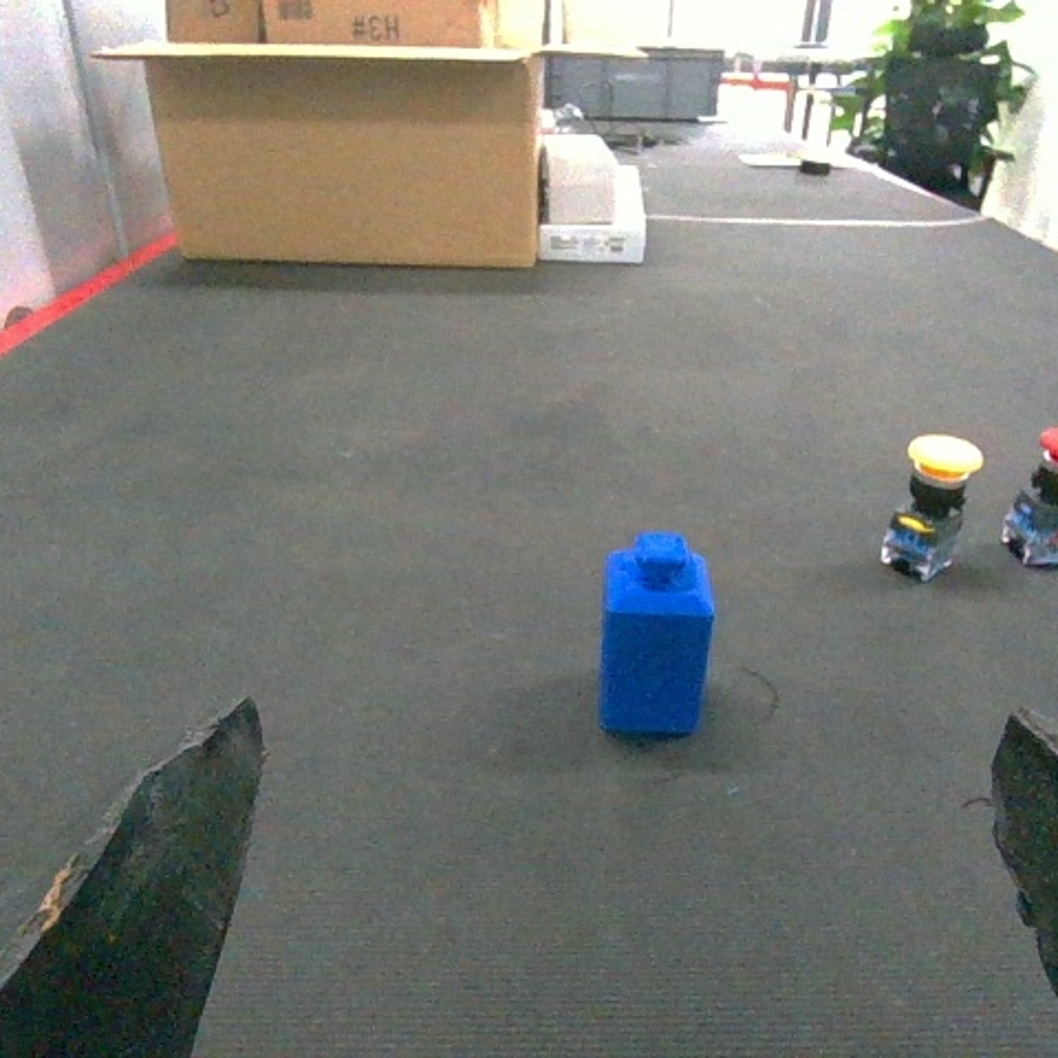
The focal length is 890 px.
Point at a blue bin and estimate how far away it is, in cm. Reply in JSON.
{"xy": [657, 605], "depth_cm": 37.9}
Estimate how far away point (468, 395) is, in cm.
77.7
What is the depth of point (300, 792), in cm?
38.1
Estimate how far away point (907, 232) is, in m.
1.39
